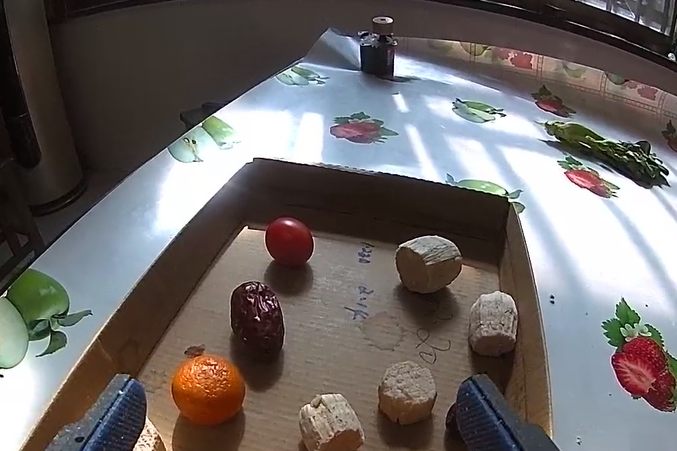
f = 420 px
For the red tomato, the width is 3.0cm.
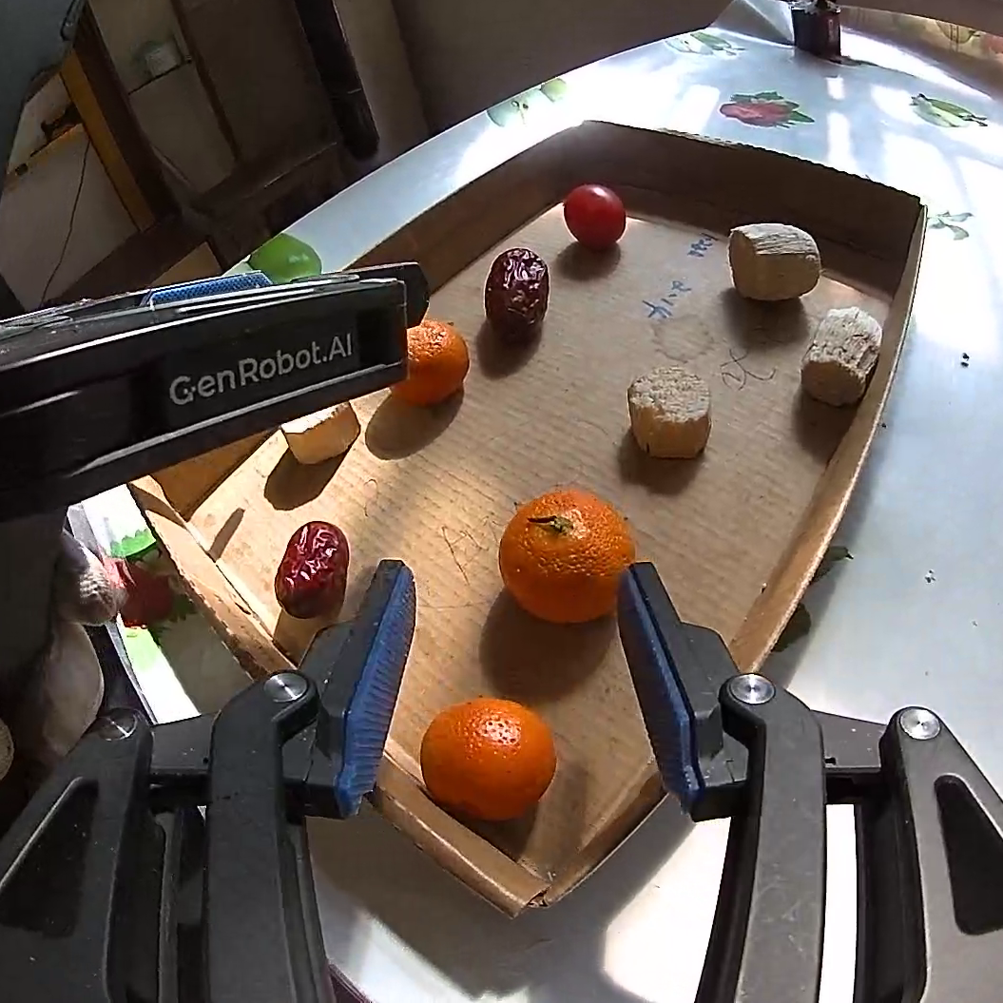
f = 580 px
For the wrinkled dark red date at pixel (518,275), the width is 2.5cm.
